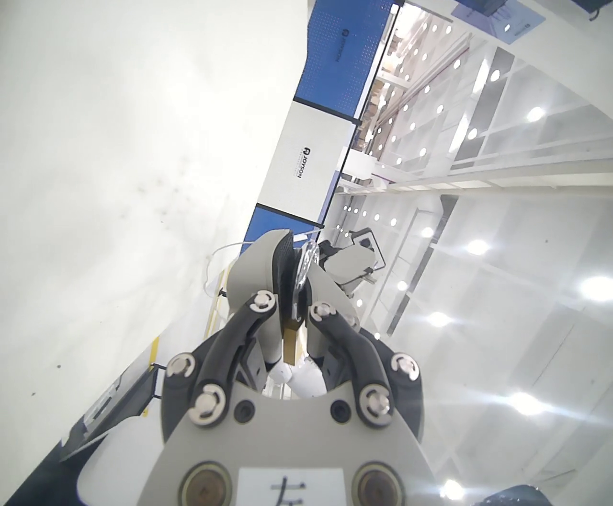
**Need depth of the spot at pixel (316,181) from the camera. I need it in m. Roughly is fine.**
About 3.14 m

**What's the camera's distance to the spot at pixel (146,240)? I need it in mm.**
About 208 mm

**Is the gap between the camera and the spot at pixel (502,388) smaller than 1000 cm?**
Yes

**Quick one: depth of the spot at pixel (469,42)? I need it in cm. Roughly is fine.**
About 712 cm

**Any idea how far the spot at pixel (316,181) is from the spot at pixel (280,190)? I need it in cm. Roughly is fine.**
About 51 cm

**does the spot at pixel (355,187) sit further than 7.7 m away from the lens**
Yes

